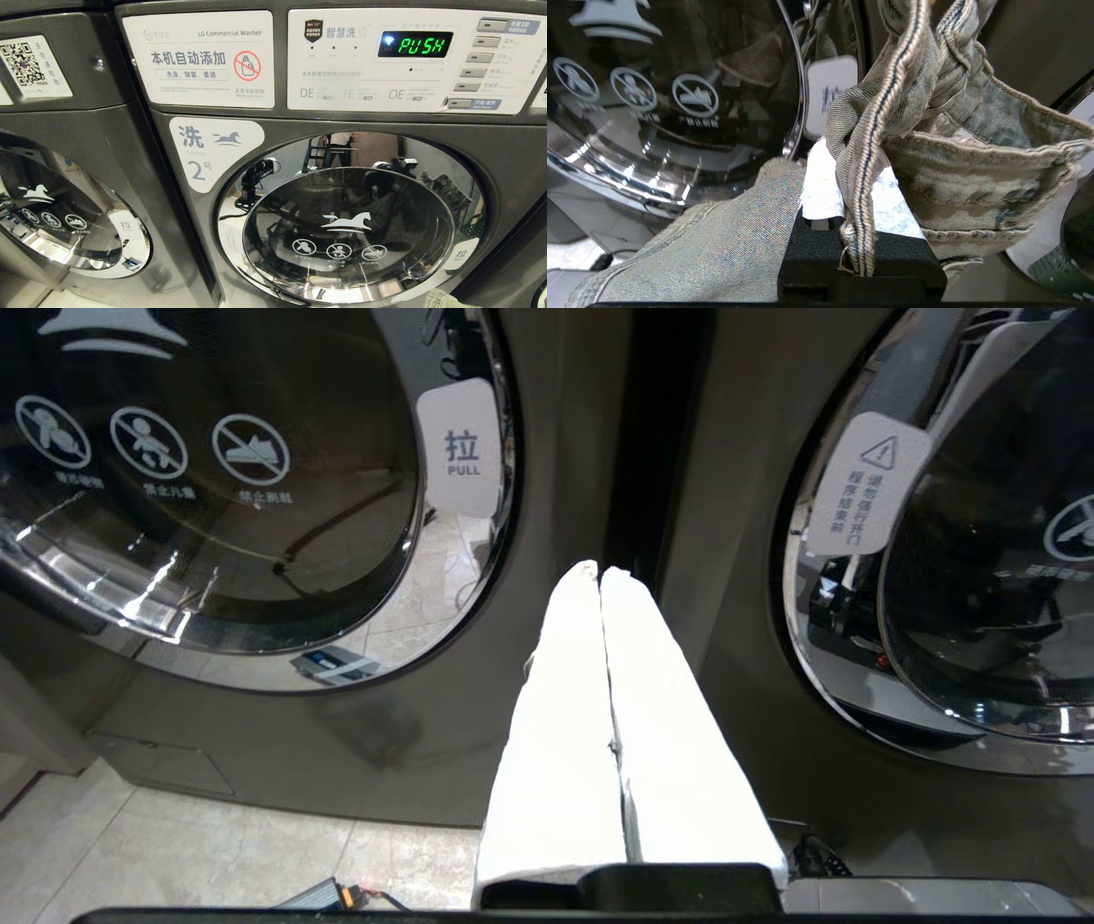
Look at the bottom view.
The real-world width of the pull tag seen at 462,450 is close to 53mm.
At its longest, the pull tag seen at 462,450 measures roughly 94mm.
